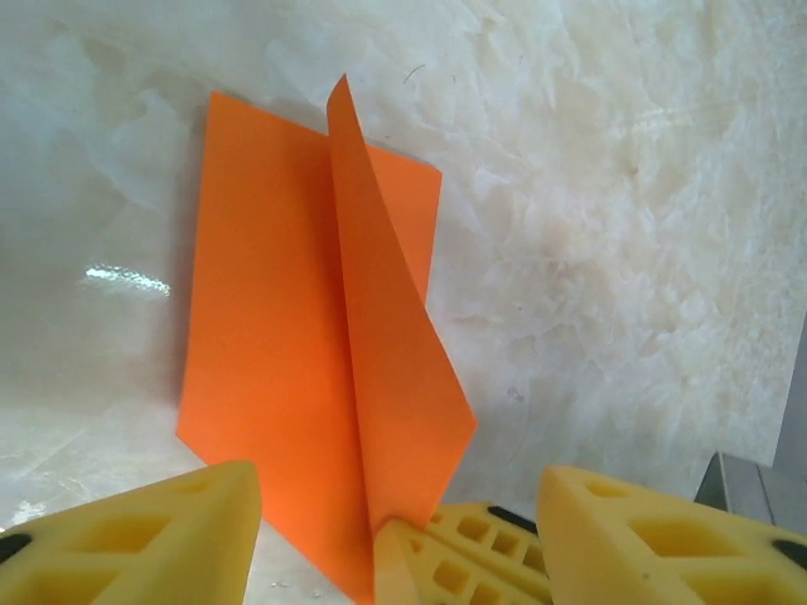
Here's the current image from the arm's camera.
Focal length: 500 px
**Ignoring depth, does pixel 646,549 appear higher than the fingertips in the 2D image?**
no

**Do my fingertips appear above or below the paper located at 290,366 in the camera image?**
below

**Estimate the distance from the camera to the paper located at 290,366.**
approx. 17.0 centimetres

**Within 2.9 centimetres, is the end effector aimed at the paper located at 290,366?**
no

